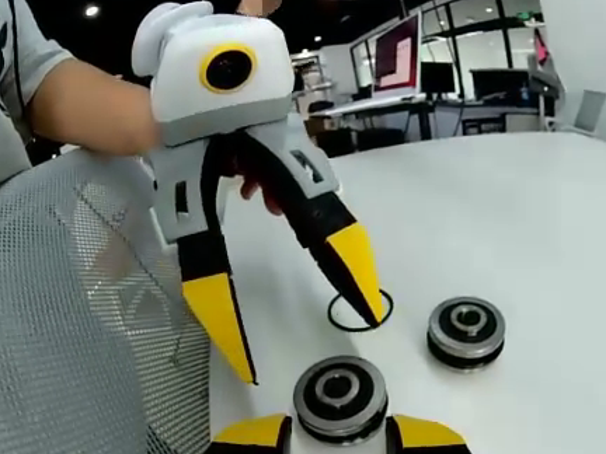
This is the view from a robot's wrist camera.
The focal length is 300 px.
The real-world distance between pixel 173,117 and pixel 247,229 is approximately 0.240 metres.
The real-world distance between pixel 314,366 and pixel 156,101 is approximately 0.152 metres.
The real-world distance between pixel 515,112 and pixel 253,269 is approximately 2.090 metres.
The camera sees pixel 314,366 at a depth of 0.132 metres.
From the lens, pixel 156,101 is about 0.125 metres away.
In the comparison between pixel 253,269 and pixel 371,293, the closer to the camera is pixel 371,293.
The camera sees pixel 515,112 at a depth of 1.523 metres.
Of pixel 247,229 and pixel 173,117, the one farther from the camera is pixel 247,229.
